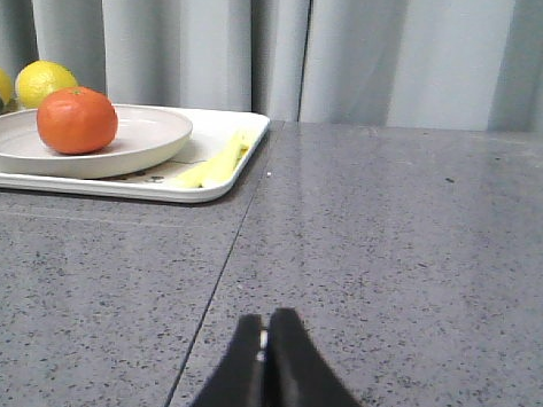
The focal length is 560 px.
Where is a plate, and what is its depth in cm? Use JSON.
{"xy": [150, 133], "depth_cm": 60.2}
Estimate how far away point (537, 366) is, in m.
0.267
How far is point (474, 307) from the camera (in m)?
0.313
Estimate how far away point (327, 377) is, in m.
0.086
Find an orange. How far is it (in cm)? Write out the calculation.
Location: (77, 116)
Opposite edges: (37, 120), (117, 120)
Apparent size = 117 - 37 = 80 px
Physical size ≈ 7.0 cm
Depth = focal length × physical size / apparent size = 560 × 7.0 / 80 = 49.0 cm
